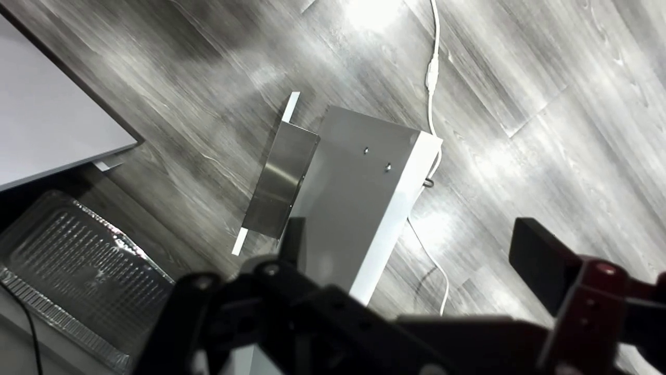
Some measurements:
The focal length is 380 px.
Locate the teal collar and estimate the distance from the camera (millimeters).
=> No teal collar in view, so I can't say.
Point to the wood-grain floor, then give the depth in millimeters.
=> (499, 67), 1090 millimeters
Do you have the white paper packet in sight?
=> no
